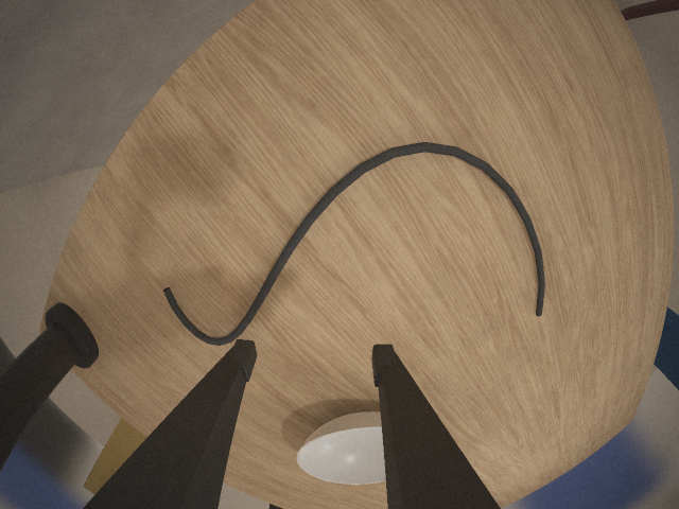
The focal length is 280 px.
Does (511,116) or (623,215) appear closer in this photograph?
(511,116)

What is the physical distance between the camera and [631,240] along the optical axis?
0.636ft

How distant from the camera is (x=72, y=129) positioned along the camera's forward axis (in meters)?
0.341

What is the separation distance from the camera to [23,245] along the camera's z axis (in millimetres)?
1124

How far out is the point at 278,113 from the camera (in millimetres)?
160

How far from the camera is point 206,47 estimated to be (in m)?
0.139

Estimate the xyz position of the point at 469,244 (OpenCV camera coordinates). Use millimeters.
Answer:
(97, -8, 195)

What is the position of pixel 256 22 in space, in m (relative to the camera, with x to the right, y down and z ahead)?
(-0.055, -0.153, 0.135)

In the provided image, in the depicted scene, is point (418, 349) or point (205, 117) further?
point (418, 349)

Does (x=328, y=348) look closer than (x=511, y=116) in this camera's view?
No

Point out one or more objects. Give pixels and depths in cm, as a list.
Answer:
- bowl [346,450]: 28.4 cm

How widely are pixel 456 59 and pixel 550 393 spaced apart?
0.411 m

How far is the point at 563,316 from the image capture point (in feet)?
0.742

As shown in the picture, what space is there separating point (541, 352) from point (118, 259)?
0.439 meters

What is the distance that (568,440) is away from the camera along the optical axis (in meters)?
0.365

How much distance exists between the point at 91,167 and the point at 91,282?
0.559m

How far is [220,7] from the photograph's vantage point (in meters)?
0.383

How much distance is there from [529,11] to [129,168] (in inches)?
13.27
